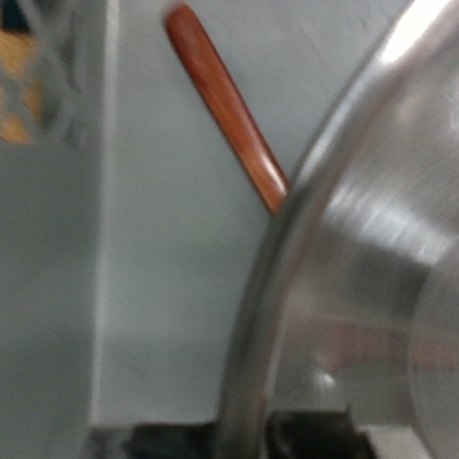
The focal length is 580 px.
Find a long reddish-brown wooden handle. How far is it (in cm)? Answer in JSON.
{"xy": [194, 44], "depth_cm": 20.0}
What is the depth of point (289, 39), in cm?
19.6
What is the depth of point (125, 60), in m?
0.214
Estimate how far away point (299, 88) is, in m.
0.197
